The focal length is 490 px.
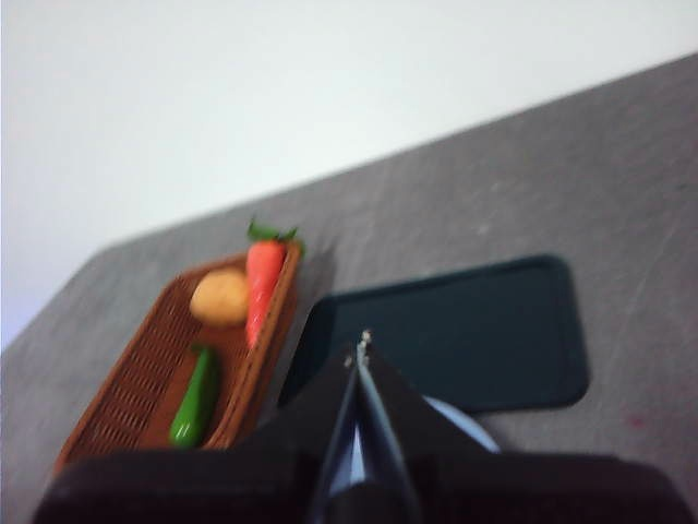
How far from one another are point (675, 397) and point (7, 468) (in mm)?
671

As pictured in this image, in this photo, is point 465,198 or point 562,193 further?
point 465,198

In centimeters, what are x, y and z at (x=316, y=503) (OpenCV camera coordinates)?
(-0.6, 3.6, 7.4)

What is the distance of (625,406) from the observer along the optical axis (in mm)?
324

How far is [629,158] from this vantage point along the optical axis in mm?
515

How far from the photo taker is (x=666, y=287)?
38.0 cm

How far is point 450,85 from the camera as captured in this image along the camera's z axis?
2.278 ft

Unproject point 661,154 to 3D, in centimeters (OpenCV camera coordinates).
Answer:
(30.6, -10.7, 49.9)

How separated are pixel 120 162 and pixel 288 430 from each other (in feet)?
2.940

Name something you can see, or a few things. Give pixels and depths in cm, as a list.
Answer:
- dark tray (470,333): 41.9 cm

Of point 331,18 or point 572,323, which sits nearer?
point 572,323

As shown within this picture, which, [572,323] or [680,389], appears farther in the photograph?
[572,323]

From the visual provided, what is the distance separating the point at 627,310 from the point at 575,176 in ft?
0.659

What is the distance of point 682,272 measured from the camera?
384 mm

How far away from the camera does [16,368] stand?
2.454ft

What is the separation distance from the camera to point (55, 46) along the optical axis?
0.740m

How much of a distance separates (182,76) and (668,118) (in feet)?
2.126

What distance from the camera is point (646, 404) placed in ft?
1.051
